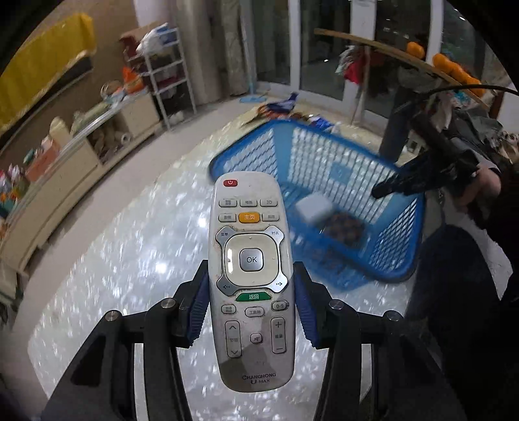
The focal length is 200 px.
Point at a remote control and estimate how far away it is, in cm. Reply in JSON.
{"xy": [251, 282], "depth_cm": 10.1}
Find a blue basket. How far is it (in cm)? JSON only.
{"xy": [307, 160], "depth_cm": 34.5}
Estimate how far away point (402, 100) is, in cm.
30.4
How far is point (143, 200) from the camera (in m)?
0.420
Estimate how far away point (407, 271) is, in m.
0.152
